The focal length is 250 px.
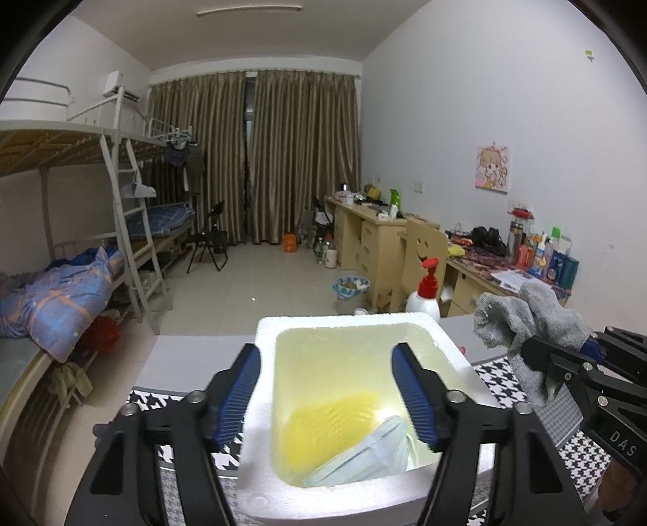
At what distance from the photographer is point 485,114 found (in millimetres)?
1111

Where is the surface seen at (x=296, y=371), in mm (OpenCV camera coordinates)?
(-29, 86, 230)

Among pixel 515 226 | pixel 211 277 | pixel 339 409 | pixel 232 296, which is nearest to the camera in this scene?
pixel 339 409

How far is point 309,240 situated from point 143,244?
2173 millimetres

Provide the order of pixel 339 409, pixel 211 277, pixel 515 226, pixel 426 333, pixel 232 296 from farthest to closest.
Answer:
pixel 211 277
pixel 232 296
pixel 515 226
pixel 339 409
pixel 426 333

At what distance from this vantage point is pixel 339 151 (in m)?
3.336

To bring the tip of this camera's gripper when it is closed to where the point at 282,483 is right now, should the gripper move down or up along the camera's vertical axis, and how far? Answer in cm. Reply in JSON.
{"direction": "down", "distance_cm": 6.4}

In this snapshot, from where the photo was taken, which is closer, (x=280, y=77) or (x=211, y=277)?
(x=211, y=277)

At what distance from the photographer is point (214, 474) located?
0.047m

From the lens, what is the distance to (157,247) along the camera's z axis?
2019 mm

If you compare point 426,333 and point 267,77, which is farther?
point 267,77

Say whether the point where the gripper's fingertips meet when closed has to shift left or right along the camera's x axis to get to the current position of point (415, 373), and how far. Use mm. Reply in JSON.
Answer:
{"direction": "right", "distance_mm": 34}

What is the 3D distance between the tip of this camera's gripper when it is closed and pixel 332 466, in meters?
0.093

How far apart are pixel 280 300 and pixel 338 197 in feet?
5.227

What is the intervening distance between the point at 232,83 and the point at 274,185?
69.91 inches

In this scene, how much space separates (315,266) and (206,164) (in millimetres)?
2196

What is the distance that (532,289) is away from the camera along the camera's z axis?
126mm

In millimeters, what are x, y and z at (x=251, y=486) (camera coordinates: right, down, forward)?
(-36, 99, 87)

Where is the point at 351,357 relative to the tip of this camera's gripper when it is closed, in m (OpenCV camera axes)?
(0.026, 0.039, 0.105)

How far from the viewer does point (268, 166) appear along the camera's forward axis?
3219 millimetres

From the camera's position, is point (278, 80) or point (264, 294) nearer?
point (264, 294)

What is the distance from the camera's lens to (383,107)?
2.470m

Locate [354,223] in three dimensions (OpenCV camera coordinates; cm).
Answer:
(29.4, -59.6, 246.7)

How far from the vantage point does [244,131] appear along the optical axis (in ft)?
9.782

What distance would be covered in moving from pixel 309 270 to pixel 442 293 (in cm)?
178.4

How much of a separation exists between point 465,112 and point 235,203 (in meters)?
3.089

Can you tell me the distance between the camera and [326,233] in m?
3.072
